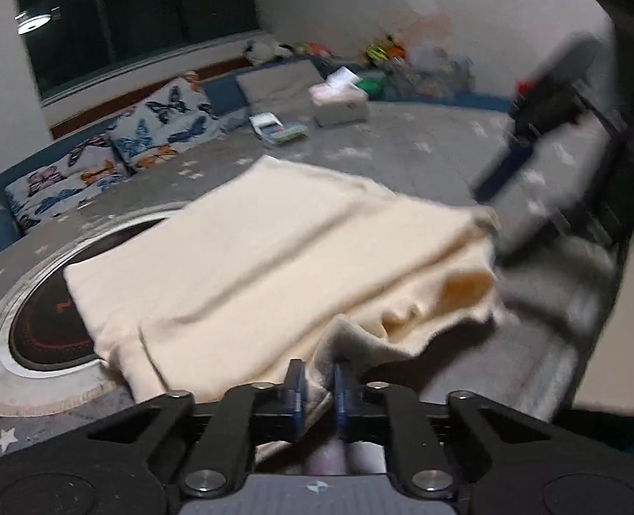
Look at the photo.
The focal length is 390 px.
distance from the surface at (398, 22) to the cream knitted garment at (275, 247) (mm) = 2536
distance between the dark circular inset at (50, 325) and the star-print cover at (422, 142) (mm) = 473
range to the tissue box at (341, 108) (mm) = 612
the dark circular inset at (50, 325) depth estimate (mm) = 290
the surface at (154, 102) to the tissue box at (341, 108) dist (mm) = 1697
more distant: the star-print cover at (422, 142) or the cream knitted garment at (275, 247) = star-print cover
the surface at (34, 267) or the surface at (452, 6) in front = surface at (34, 267)
